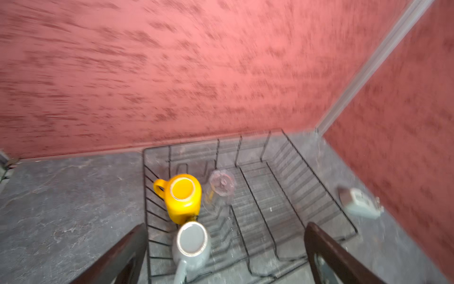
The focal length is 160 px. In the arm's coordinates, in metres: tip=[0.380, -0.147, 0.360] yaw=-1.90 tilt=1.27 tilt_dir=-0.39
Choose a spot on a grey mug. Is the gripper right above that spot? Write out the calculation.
Grey mug: pixel (193, 245)
Where the gripper would land: below the picture
Gap right in the picture ~ -0.011 m
Gap up in the picture ~ 0.046 m
Picture right, in the arm's axes = (cos(yaw), sin(yaw)) = (cos(-1.90), sin(-1.90)) = (-0.323, -0.946)
Picture up, in the arm's axes = (-sin(yaw), cos(yaw)) = (0.946, -0.323)
Move = gap right * picture right + gap up * picture up = -0.011 * (-0.323, -0.946) + 0.046 * (0.946, -0.323) = (0.047, -0.004) m
Target = tip + move = (0.380, -0.147) + (0.047, -0.004) = (0.427, -0.151) m
Distance to move = sqrt(0.047**2 + (-0.004)**2) = 0.047 m
Lined up (within 0.02 m)? 0.047 >= 0.02, so no
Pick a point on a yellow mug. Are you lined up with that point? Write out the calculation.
Yellow mug: pixel (182, 196)
Where the gripper would land: below the picture
Gap right in the picture ~ -0.045 m
Gap up in the picture ~ 0.127 m
Picture right, in the arm's axes = (cos(yaw), sin(yaw)) = (cos(-1.90), sin(-1.90)) = (-0.323, -0.946)
Picture up, in the arm's axes = (-sin(yaw), cos(yaw)) = (0.946, -0.323)
Move = gap right * picture right + gap up * picture up = -0.045 * (-0.323, -0.946) + 0.127 * (0.946, -0.323) = (0.135, 0.002) m
Target = tip + move = (0.380, -0.147) + (0.135, 0.002) = (0.515, -0.145) m
Distance to move = sqrt(0.135**2 + 0.002**2) = 0.135 m
Lined up (within 0.02 m)? 0.135 >= 0.02, so no
